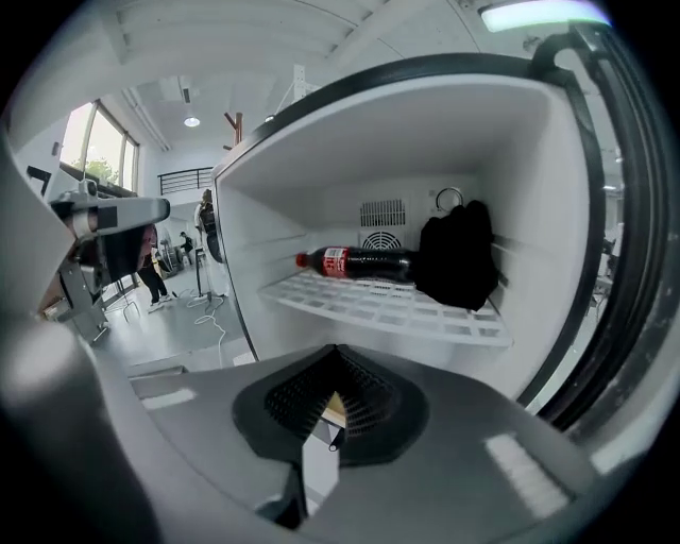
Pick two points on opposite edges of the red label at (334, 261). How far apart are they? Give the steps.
Actual span ≈ 5.1 cm
Edges: (333, 276), (336, 247)
Span in pixels = sqrt((336 - 333)^2 + (276 - 247)^2) = 29 px
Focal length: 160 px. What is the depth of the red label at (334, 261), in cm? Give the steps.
Distance from the camera = focal length * actual span / span in pixels = 160 * 5.1 / 29 = 28.1 cm
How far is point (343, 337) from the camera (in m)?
0.43
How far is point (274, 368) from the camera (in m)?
0.07
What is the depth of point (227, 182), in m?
0.19
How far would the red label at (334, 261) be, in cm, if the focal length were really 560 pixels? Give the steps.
Distance from the camera = focal length * actual span / span in pixels = 560 * 5.1 / 29 = 98.5 cm
